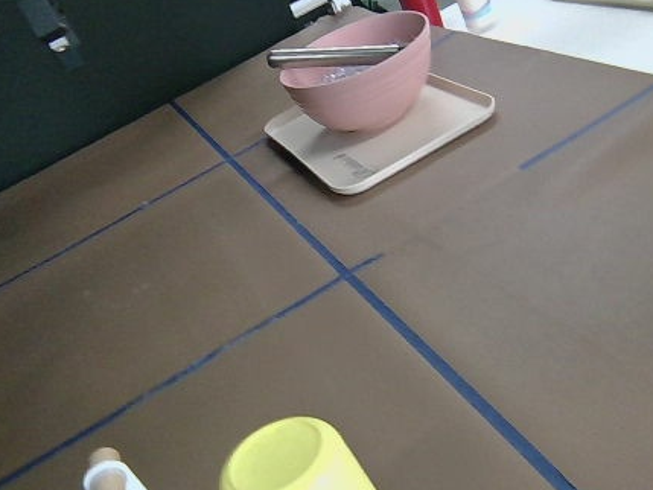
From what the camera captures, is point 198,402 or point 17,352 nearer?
point 198,402

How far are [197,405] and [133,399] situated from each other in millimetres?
77

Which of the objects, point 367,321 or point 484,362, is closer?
point 484,362

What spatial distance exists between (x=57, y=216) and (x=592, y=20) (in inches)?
36.39

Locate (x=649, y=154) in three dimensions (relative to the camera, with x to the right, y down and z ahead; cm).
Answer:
(29.3, -8.2, 64.7)

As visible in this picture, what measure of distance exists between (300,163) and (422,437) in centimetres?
49.0

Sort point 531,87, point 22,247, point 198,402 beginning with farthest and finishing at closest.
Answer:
point 22,247, point 531,87, point 198,402

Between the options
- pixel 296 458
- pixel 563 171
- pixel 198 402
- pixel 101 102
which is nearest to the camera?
pixel 296 458

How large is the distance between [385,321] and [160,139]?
723mm

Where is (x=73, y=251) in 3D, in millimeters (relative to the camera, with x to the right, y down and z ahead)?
(-342, 9, 946)

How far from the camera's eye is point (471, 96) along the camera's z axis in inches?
33.85

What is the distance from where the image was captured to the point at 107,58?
1.263 m

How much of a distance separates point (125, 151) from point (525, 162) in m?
0.739

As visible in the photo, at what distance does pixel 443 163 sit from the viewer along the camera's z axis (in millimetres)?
773

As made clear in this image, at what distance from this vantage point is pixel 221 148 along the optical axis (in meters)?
1.050

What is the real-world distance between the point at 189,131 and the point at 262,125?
167mm

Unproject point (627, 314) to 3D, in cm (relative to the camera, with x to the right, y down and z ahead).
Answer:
(21.4, 4.9, 50.5)

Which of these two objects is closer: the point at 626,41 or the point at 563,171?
the point at 563,171

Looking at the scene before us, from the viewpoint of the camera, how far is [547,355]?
1.647ft

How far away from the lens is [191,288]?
2.481 feet

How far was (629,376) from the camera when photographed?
463 mm

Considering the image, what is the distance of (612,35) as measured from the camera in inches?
43.46

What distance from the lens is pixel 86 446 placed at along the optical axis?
0.609 metres
